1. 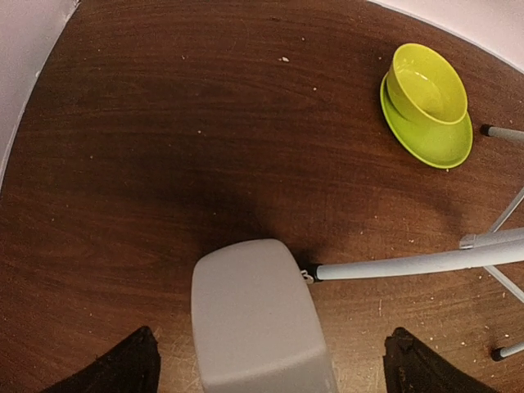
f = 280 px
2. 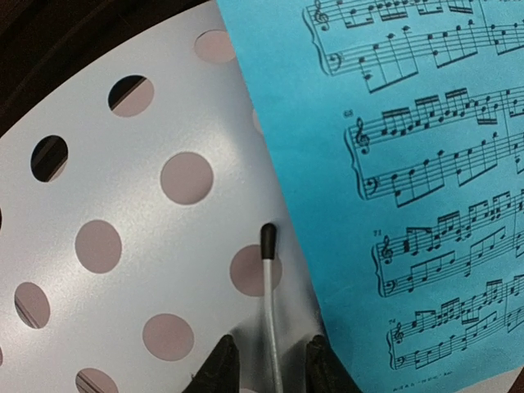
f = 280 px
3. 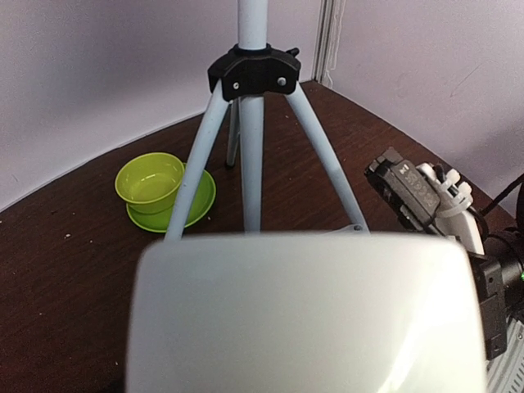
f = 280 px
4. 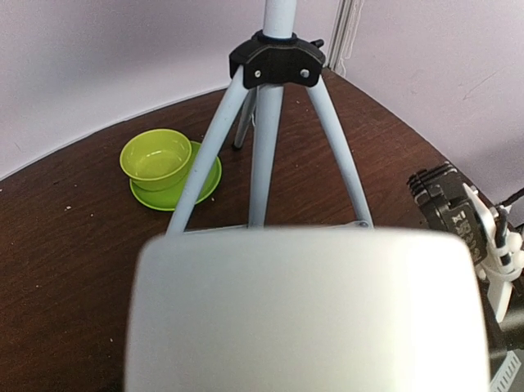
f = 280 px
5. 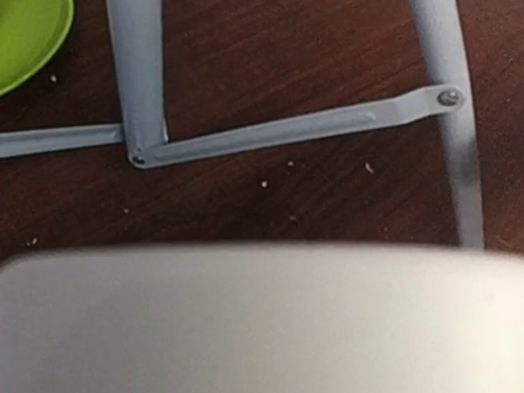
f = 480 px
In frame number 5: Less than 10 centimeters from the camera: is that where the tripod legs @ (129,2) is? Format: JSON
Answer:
{"result": false}
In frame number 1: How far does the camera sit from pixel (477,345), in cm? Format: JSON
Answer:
{"result_cm": 26.9}
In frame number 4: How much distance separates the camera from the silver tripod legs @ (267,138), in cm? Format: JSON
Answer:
{"result_cm": 21.9}
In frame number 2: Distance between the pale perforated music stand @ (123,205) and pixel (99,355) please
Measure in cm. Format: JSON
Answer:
{"result_cm": 6.1}
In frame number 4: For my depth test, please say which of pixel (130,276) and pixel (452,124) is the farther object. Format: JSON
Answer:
{"result": "pixel (452,124)"}
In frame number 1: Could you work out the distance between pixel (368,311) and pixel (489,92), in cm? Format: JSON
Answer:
{"result_cm": 42.4}
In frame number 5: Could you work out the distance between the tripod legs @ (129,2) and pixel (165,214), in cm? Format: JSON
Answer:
{"result_cm": 13.3}
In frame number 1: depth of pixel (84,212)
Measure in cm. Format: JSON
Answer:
{"result_cm": 25.6}
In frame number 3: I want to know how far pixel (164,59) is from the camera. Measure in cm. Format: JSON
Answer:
{"result_cm": 50.5}
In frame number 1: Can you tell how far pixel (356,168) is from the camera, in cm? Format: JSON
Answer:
{"result_cm": 29.3}
